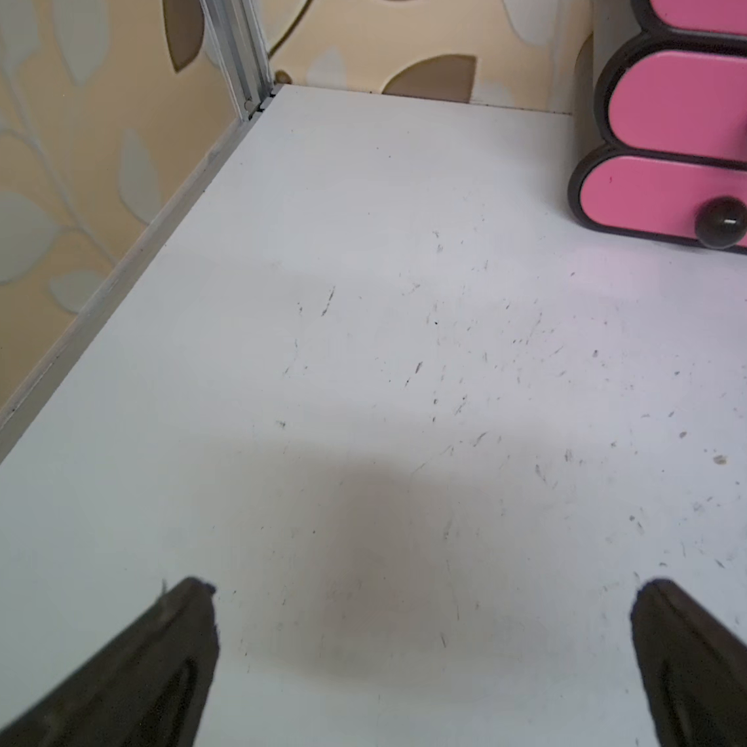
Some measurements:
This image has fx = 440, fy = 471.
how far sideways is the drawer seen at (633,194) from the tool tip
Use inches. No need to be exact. right: 5
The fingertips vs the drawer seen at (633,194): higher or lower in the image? lower
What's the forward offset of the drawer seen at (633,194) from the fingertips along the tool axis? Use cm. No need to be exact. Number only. 25
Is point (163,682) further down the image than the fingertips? yes
